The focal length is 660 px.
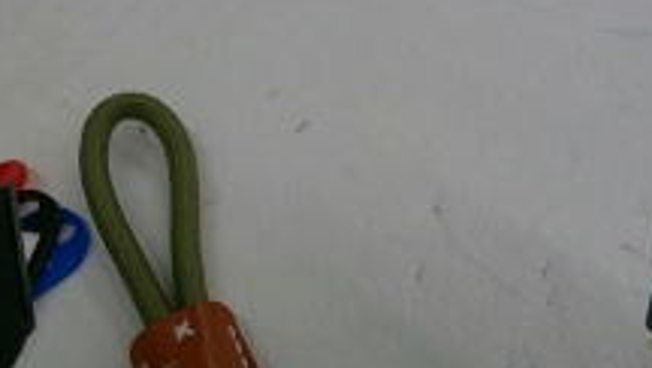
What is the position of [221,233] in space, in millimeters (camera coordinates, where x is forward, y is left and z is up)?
(161, 26, -12)

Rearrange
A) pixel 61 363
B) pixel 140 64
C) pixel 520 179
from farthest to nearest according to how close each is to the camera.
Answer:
1. pixel 140 64
2. pixel 520 179
3. pixel 61 363

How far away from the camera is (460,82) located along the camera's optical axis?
186 millimetres

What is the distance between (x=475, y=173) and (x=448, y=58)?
40mm

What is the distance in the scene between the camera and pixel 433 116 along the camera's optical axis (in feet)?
0.589

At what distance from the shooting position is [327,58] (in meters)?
0.193

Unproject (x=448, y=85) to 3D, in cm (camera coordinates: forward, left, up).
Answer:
(18.5, -3.3, 2.7)

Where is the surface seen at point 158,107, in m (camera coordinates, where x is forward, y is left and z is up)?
(0.175, 0.046, 0.021)

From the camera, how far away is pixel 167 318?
134 millimetres

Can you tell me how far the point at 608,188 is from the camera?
16.6 centimetres

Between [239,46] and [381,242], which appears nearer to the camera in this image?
[381,242]

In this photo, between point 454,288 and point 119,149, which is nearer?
point 454,288

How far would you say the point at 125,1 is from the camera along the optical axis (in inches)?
8.25

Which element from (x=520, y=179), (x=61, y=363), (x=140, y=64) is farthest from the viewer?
(x=140, y=64)

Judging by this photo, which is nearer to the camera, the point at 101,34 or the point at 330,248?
the point at 330,248

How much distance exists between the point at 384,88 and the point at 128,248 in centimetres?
8.3

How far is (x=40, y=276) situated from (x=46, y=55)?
0.259 feet

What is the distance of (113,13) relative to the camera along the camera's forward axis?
207 millimetres

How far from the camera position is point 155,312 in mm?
143

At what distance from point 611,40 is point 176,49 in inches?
4.97

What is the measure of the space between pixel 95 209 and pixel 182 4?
8.2 cm

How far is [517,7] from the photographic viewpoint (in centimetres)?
20.2
